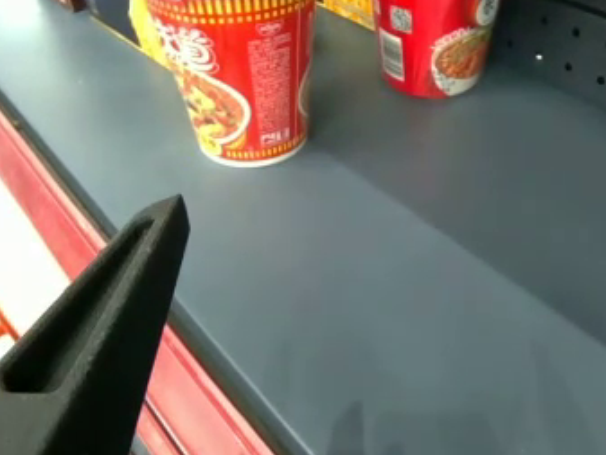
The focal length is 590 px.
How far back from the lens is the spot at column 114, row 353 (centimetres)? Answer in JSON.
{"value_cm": 9.0}

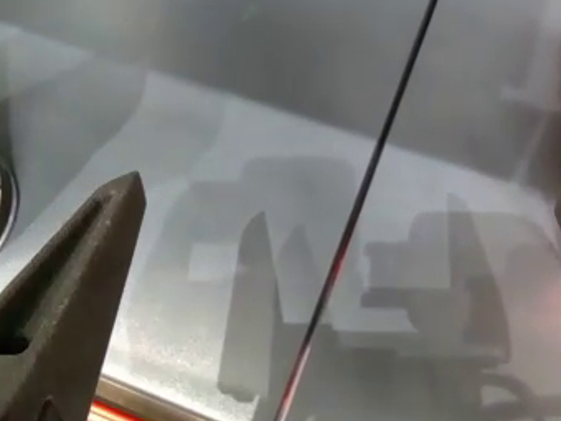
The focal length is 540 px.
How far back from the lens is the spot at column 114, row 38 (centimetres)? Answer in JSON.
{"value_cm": 26.9}

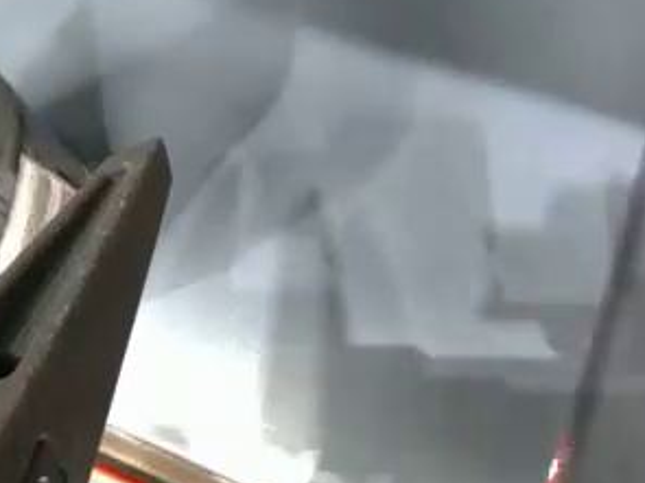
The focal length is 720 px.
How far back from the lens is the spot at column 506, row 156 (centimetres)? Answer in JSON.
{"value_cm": 20.1}

